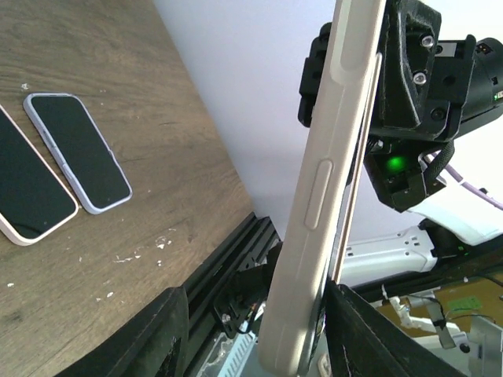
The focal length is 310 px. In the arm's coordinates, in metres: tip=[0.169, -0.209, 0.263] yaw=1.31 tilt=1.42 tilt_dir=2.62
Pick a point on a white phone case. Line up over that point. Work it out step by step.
White phone case: pixel (354, 59)
Where the gripper would land: left of the image
Error right in the image ≈ -0.037 m (measured in the arm's xy plane; from this camera angle, the point appears right of the landing spot)
Error up in the image ≈ 0.038 m
Image right, in the arm's axes = (cos(yaw), sin(yaw)) = (cos(1.31), sin(1.31)) = (0.258, 0.966)
Image up, in the arm's axes = (-sin(yaw), cos(yaw)) = (-0.966, 0.258)
Move = error right × image right + error up × image up = -0.037 × (0.258, 0.966) + 0.038 × (-0.966, 0.258) = (-0.046, -0.026) m
New position = tip + move = (0.169, -0.209) + (-0.046, -0.026) = (0.123, -0.235) m
Distance to move = √((-0.046)² + (-0.026)²) = 0.053 m
Already lined up (within 0.02 m)? 0.053 ≥ 0.02, so no
